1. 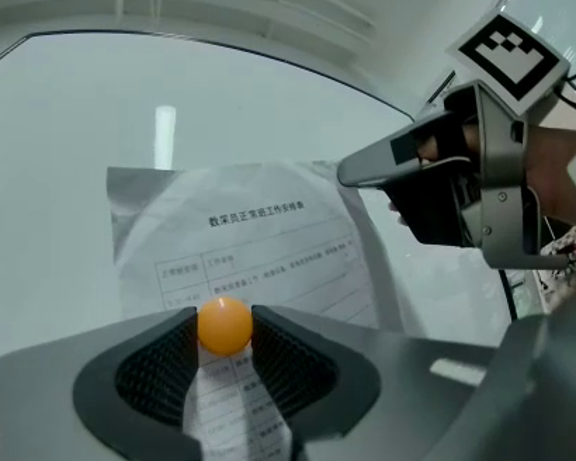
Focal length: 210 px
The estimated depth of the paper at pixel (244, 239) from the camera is seventeen centimetres.
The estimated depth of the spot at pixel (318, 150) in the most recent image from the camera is twenty-nine centimetres.
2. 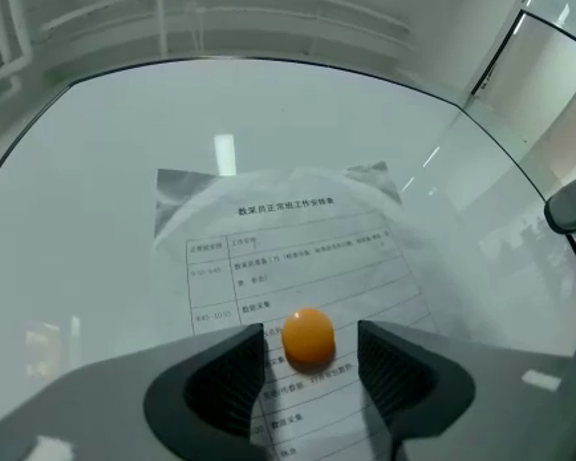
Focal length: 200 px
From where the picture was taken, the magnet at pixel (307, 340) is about ten centimetres away.
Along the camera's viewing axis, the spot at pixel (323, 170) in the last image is eighteen centimetres out.
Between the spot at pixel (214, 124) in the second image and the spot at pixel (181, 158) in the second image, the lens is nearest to the spot at pixel (181, 158) in the second image.
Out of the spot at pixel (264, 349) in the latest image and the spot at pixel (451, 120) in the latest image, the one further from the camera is the spot at pixel (451, 120) in the latest image.
